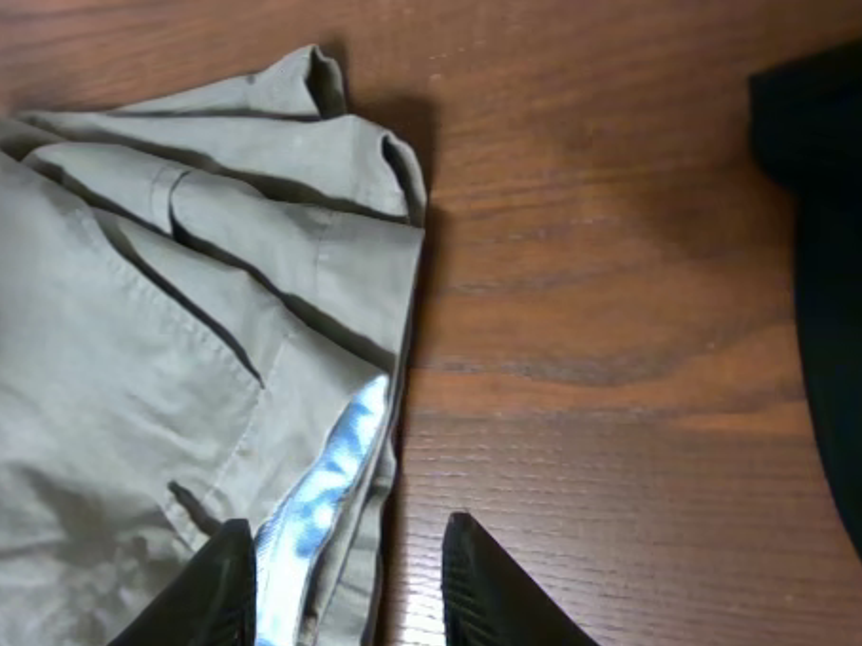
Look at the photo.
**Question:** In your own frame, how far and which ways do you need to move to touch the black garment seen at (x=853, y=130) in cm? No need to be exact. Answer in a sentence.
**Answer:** Your fingertips get to the black garment seen at (x=853, y=130) if you move the hand 14 cm to the right, 5 cm up and 11 cm forward.

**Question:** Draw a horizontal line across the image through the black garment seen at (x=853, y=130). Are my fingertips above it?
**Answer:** No.

